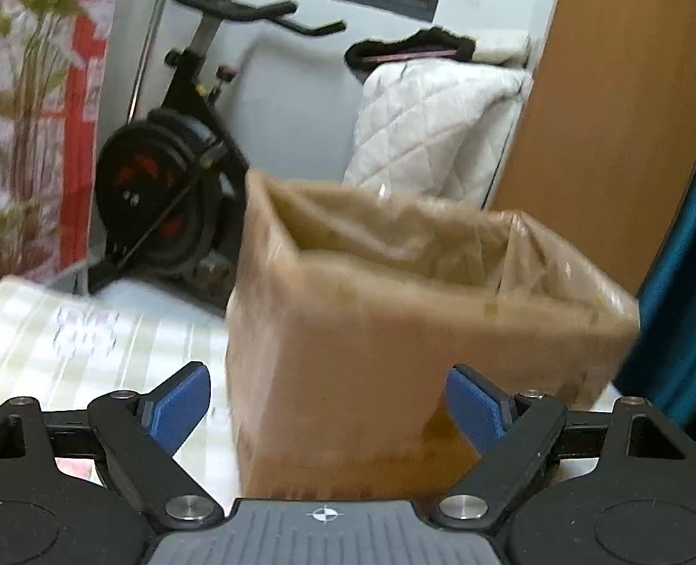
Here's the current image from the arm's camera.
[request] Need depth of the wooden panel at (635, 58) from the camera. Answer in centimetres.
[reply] 58.8 cm
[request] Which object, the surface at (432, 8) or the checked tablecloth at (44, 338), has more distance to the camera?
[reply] The surface at (432, 8)
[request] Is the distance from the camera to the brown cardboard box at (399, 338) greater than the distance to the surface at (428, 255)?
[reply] No
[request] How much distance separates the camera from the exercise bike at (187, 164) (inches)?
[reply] 48.1 in
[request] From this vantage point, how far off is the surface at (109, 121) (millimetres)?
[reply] 1444 mm
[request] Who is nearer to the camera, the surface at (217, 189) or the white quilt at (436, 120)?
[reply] The white quilt at (436, 120)
